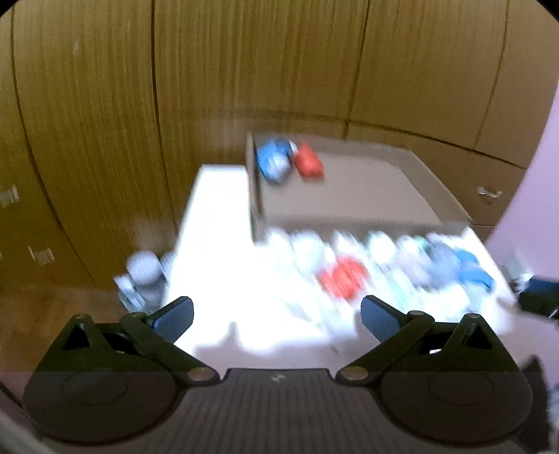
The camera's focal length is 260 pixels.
the point at (x=166, y=106) distance from viewpoint (m) = 0.326
Distance (the point at (x=431, y=140), the point at (x=167, y=78)) (m) = 0.566
range the point at (x=209, y=380) to the point at (x=166, y=106) (m) = 0.384
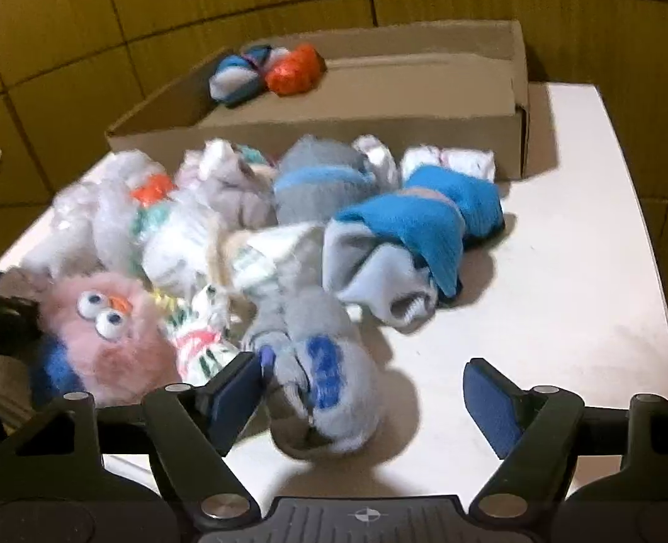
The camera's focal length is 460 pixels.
the point at (x=406, y=145) distance from viewpoint (m) = 0.262
Distance (the point at (x=107, y=103), the point at (x=339, y=268)) (m) = 0.589
range the point at (x=604, y=11) to the point at (x=406, y=145) (m) = 0.269
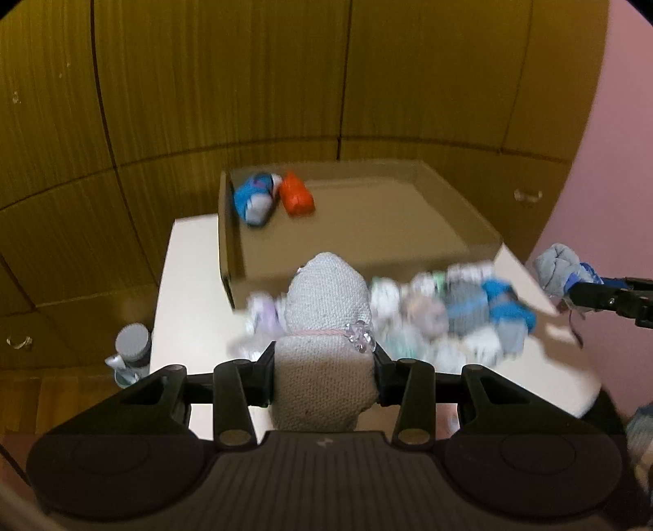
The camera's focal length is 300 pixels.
the point at (x=273, y=101) distance from viewpoint (m) = 0.346
Distance (the point at (x=143, y=397), the point at (x=156, y=342)) (m) = 0.192
range the point at (x=273, y=101) to the point at (x=502, y=208) (m) = 0.576
